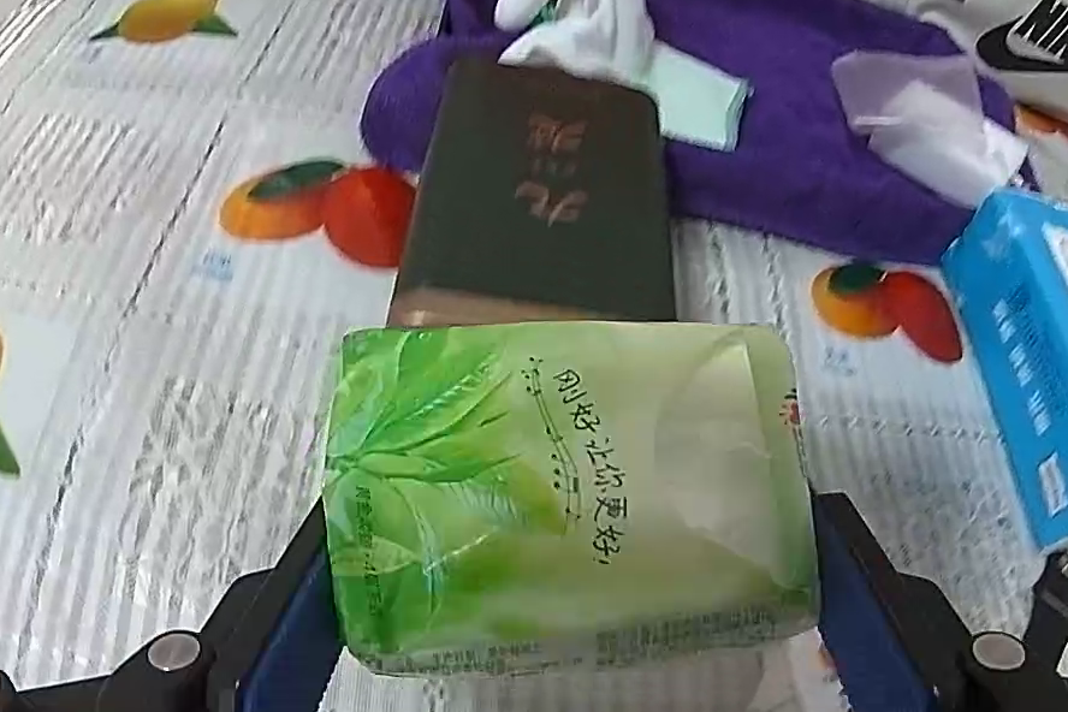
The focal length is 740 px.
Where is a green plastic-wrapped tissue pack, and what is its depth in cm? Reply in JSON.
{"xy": [533, 494], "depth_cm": 9.9}
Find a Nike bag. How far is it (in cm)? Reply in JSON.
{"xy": [1061, 11], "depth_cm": 43.4}
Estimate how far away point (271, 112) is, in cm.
29.9
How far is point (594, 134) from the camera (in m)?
0.239
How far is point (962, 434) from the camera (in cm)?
28.3
